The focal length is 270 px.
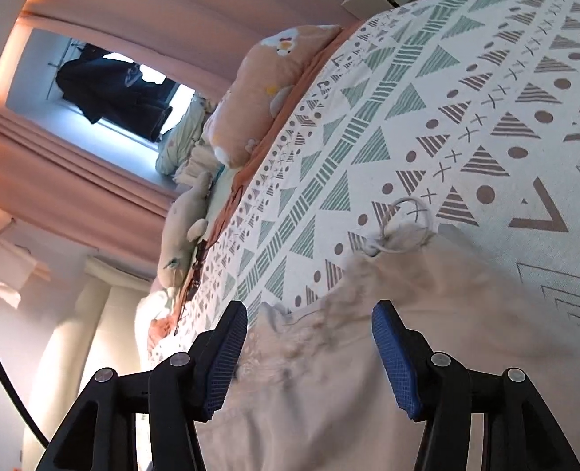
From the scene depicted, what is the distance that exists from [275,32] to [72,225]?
5.803 ft

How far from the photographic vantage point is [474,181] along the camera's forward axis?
0.180 metres

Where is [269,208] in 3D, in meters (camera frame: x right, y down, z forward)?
(-0.044, -0.059, 0.593)

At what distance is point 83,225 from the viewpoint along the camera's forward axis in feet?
4.896

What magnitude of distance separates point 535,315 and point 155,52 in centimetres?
166.0

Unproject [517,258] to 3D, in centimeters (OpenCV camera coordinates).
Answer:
(14.3, 1.5, 12.9)

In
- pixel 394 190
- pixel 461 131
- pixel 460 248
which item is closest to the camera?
pixel 460 248

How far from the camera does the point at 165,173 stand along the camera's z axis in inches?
68.03

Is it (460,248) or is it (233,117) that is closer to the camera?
(460,248)

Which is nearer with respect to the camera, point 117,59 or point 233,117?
point 233,117

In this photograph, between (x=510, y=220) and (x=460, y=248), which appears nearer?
(x=510, y=220)

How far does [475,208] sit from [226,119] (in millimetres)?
938

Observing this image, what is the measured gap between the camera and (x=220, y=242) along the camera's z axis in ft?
2.678

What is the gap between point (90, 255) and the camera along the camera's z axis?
163.7cm

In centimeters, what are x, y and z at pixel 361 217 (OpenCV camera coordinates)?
(8.1, -2.1, 30.3)

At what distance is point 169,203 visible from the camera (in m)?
1.576

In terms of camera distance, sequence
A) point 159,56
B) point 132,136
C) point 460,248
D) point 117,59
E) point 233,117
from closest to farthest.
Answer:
point 460,248 < point 233,117 < point 159,56 < point 117,59 < point 132,136

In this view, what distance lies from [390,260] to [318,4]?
1.561 m

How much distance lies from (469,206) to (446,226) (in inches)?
0.99

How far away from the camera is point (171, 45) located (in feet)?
3.625

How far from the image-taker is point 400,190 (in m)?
0.262

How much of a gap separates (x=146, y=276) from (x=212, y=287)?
1361 mm

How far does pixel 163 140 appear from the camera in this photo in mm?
1793
